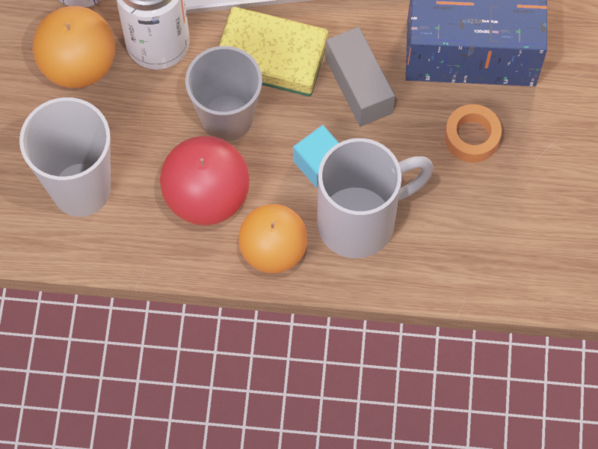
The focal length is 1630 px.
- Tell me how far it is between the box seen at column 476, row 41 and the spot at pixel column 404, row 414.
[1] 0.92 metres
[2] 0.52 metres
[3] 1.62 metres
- 1
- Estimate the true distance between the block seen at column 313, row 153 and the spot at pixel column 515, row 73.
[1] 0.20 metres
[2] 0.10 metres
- 1
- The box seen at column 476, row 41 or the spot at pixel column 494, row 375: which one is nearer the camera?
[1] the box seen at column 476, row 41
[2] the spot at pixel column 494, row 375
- 1
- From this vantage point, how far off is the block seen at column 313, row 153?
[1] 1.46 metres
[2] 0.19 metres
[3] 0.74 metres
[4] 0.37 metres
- 1
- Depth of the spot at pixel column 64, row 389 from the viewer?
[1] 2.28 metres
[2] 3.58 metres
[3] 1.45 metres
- 1
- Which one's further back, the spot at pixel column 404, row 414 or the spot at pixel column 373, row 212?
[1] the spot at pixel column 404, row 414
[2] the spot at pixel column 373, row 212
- 1
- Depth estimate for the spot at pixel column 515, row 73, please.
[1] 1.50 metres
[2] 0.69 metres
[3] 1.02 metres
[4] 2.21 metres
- 1
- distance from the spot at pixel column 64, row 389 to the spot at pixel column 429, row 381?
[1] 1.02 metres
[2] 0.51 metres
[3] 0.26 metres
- 2
